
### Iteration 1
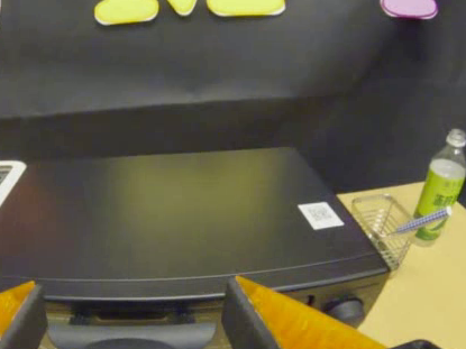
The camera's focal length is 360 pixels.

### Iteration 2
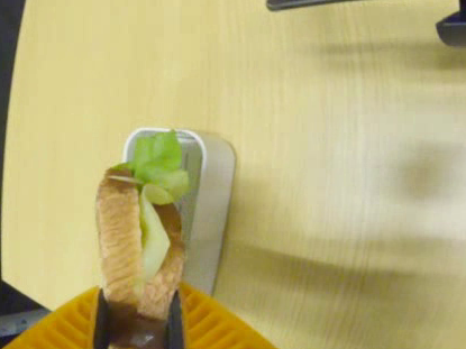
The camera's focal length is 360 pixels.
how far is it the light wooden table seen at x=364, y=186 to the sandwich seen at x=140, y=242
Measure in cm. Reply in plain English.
16.1 centimeters or so.
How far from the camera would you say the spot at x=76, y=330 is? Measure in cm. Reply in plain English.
Looks like 10.1 centimeters.
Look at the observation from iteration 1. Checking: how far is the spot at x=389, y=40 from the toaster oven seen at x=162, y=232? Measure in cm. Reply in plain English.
roughly 67.1 centimeters
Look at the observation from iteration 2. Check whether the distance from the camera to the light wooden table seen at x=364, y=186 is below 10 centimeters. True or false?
false
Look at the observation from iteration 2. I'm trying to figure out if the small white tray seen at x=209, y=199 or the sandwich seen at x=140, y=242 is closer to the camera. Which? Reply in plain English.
The sandwich is closer to the camera.
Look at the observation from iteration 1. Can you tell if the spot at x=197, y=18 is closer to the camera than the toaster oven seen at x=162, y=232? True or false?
false
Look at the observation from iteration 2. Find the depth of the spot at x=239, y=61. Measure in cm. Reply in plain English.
28.0 centimeters, roughly.
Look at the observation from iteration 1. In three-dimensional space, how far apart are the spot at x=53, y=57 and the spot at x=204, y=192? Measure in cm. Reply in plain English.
The distance is about 44.5 centimeters.
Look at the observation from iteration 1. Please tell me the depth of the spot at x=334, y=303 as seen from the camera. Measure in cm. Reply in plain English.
24.4 centimeters from the camera.
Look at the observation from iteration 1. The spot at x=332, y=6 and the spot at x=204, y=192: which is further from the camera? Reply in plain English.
The spot at x=332, y=6 is deeper.
